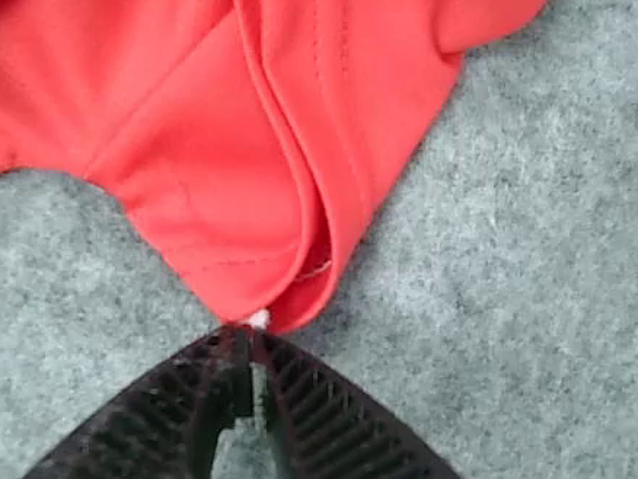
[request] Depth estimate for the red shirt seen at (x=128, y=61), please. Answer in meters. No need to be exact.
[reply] 0.13 meters.
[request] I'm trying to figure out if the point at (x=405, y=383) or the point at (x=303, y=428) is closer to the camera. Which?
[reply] The point at (x=303, y=428).
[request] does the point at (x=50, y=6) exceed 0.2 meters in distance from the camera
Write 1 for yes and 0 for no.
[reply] 0
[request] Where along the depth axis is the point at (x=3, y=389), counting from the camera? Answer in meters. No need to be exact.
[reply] 0.13 meters.
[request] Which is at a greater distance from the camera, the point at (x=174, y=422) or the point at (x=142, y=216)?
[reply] The point at (x=142, y=216).
